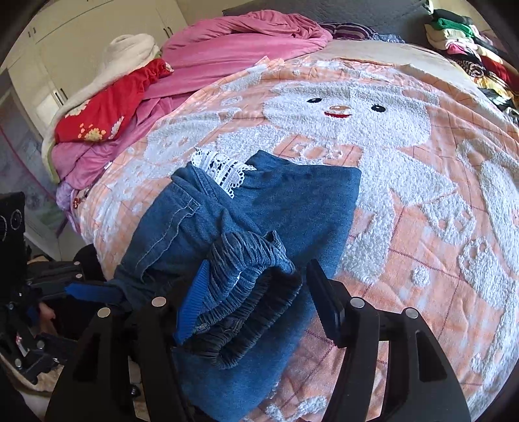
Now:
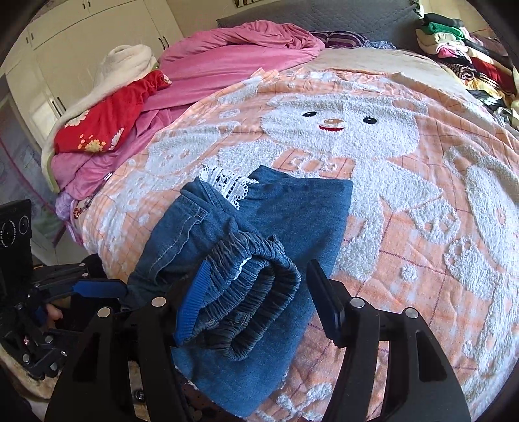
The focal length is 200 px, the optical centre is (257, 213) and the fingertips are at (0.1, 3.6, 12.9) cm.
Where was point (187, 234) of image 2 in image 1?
[176, 228]
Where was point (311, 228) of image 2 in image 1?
[313, 222]
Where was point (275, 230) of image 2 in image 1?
[272, 223]
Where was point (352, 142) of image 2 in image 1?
[359, 129]
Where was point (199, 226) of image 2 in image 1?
[190, 220]
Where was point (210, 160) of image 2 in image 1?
[208, 147]
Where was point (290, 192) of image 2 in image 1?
[291, 181]
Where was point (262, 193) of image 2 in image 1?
[260, 182]
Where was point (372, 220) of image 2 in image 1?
[381, 214]
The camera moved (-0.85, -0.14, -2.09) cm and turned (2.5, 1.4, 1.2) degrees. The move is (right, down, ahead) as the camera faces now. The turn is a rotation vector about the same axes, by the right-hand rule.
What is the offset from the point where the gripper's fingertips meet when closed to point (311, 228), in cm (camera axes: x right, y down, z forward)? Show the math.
Match in image 1: (313, 222)
Lens distortion: small
Without the rotation = (313, 222) rotated by (-2.5, -1.4, -1.2) degrees = (308, 230)
Parallax in x = 308 - 311 = -3 px, too small to triangulate
Estimated depth ≈ 16.1 cm
Right of the camera ≈ 4.5 cm
Down from the camera ≈ 1.2 cm
Offset = (right, down, depth) - fingertips = (4.5, 1.2, 16.1) - (0.1, 3.6, 12.9) = (4.4, -2.4, 3.2) cm
Is that point where the fingertips would close? no
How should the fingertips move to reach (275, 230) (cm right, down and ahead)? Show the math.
Match in image 1: (272, 223)
Lens distortion: small
Without the rotation = (272, 223) rotated by (-2.5, -1.4, -1.2) degrees = (267, 231)
Parallax in x = 267 - 275 = -8 px, too small to triangulate
Estimated depth ≈ 17.3 cm
Right of the camera = (x - centre x) · depth / focal length = (275 - 257) · 17.3 / 200 = 1.6 cm
Down from the camera = (y - centre y) · depth / focal length = (230 - 213) · 17.3 / 200 = 1.5 cm
Offset = (right, down, depth) - fingertips = (1.6, 1.5, 17.3) - (0.1, 3.6, 12.9) = (1.5, -2.1, 4.4) cm
Is that point where the fingertips would close? no
